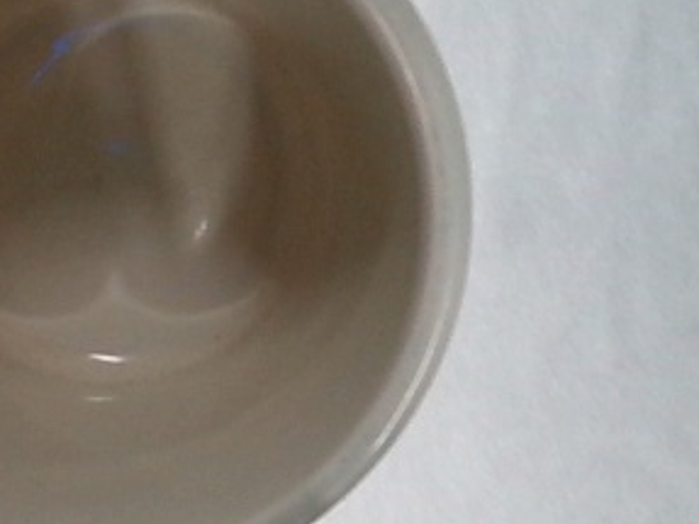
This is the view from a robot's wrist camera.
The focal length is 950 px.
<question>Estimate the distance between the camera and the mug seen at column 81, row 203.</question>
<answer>19.5 centimeters</answer>
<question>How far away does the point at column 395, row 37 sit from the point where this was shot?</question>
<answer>13.0 centimeters</answer>
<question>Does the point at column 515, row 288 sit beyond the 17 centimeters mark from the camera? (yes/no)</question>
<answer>yes</answer>
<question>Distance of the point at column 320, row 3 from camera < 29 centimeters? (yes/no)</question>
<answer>yes</answer>
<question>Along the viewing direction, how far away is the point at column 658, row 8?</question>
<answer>29.5 centimeters</answer>
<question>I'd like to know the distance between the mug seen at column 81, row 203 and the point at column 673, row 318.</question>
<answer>19.2 centimeters</answer>
